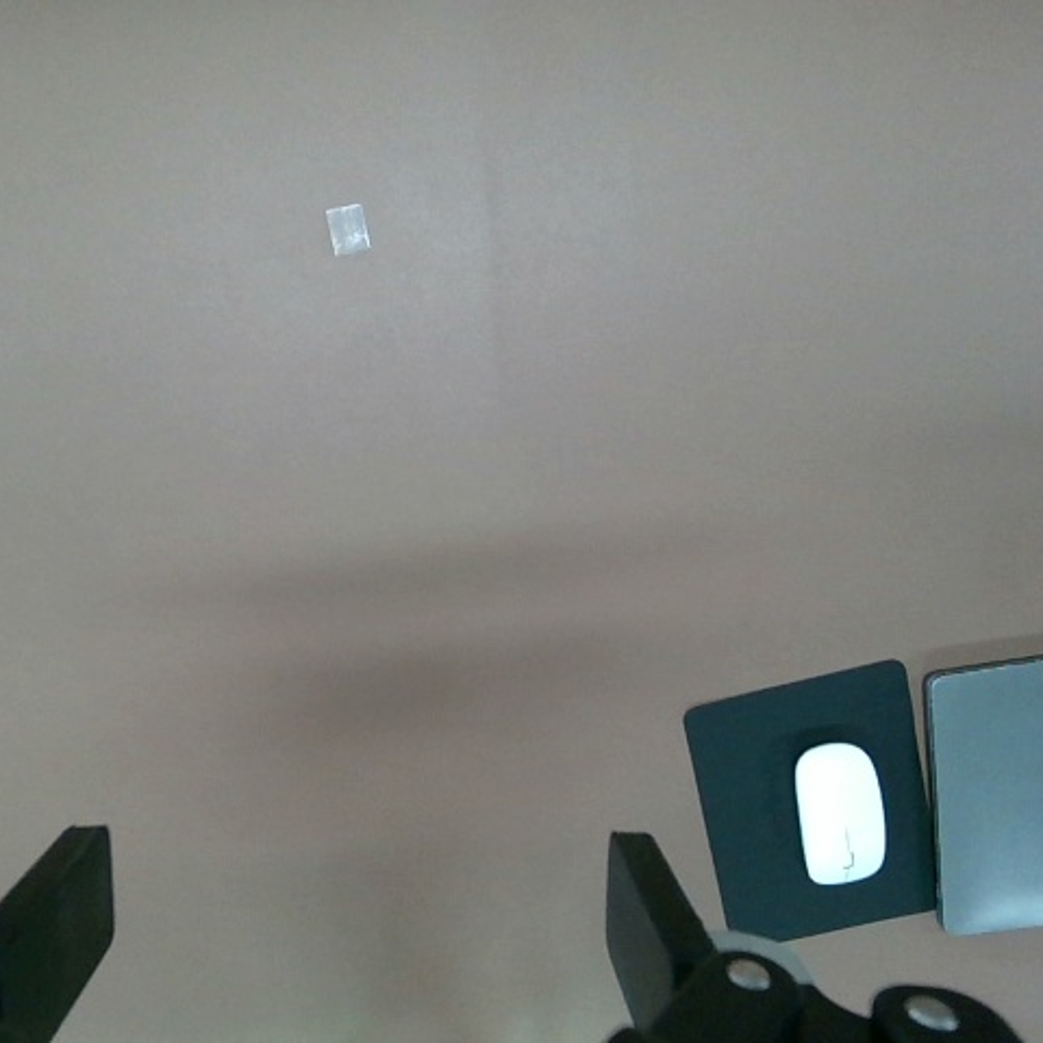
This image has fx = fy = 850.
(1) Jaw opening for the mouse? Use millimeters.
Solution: Maybe 60 millimetres.
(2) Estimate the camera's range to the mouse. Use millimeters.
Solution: Roughly 602 millimetres from the viewpoint.
